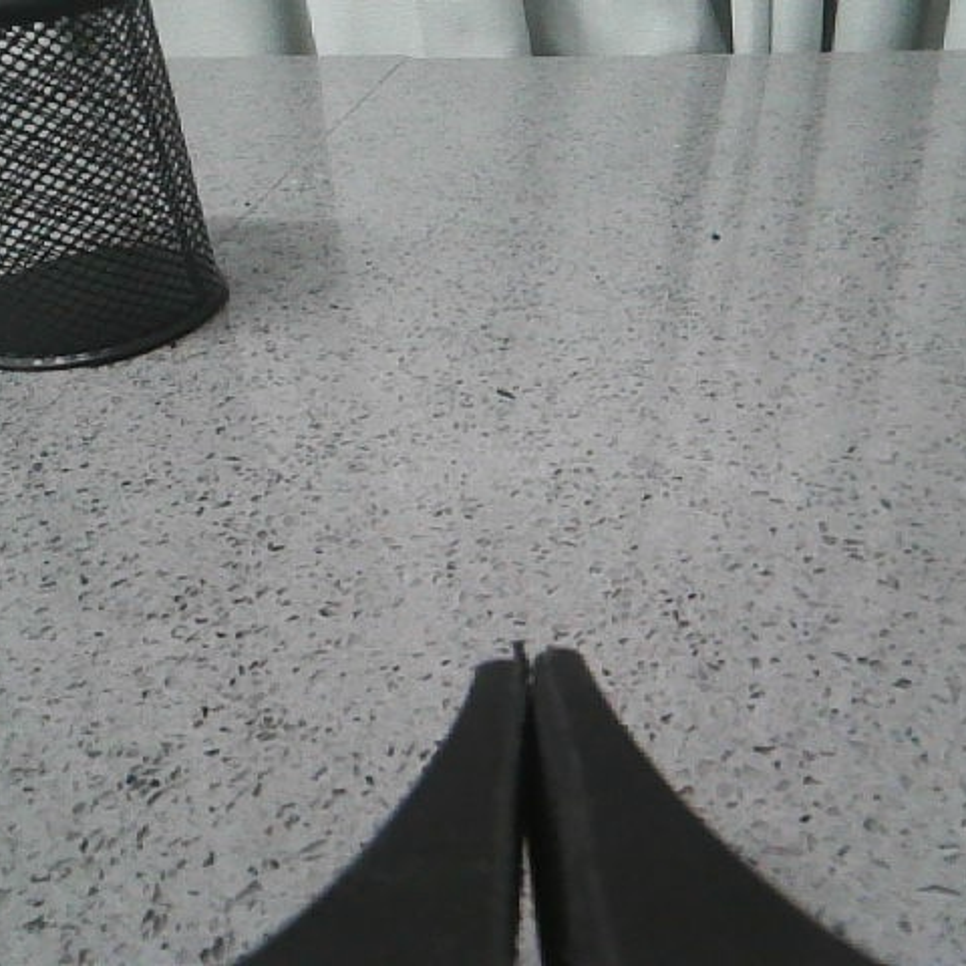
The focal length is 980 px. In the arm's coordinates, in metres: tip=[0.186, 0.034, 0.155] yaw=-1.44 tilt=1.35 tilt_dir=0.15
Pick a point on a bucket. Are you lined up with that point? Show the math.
Bucket: pixel (61, 184)
Going straight down, the gripper lands at: (565, 941)
Gap right in the image ≈ -0.120 m
Gap up in the image ≈ 0.181 m
Image right, in the arm's axes = (cos(yaw), sin(yaw)) = (cos(-1.44), sin(-1.44)) = (0.130, -0.991)
Image up, in the arm's axes = (-sin(yaw), cos(yaw)) = (0.991, 0.130)
Move = gap right × image right + gap up × image up = -0.120 × (0.130, -0.991) + 0.181 × (0.991, 0.130) = (0.164, 0.142) m
New position = tip + move = (0.186, 0.034) + (0.164, 0.142) = (0.350, 0.176) m
Length of the move = √(0.164² + 0.142²) = 0.217 m
Lined up (within 0.02 m)? 0.217 ≥ 0.02, so no
